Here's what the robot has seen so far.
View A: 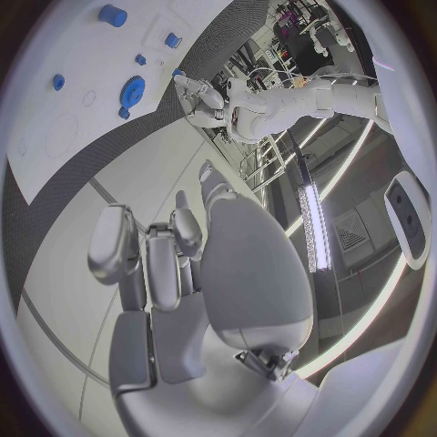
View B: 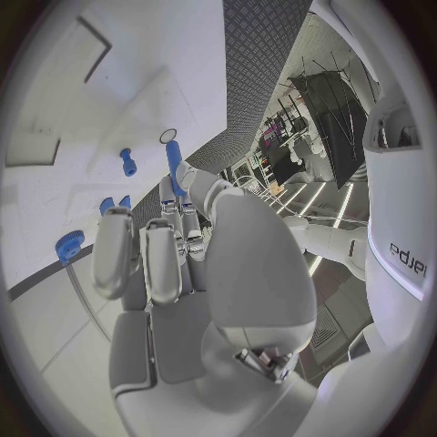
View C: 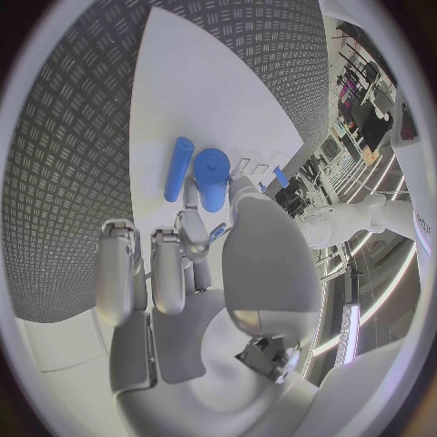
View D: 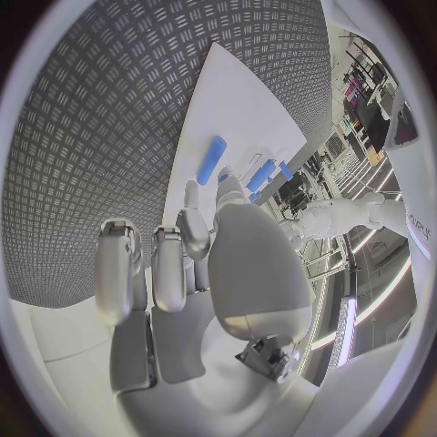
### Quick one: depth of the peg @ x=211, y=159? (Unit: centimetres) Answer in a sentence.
From where the picture was taken, the peg @ x=211, y=159 is about 13.1 cm away.

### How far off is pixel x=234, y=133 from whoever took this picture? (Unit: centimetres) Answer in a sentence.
The camera is separated from pixel x=234, y=133 by 13.8 cm.

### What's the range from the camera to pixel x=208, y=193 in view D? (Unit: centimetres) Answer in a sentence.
Measured from the camera, pixel x=208, y=193 in view D is 22.3 cm away.

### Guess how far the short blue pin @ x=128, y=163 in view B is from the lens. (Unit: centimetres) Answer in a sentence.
The short blue pin @ x=128, y=163 in view B has a depth from the camera of 9.6 cm.

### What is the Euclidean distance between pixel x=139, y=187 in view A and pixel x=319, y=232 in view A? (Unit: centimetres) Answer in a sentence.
The vector from pixel x=139, y=187 in view A to pixel x=319, y=232 in view A has a length of 125.3 cm.

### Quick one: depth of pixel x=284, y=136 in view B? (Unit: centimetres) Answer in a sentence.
The image puts pixel x=284, y=136 in view B at a depth of 188.6 cm.

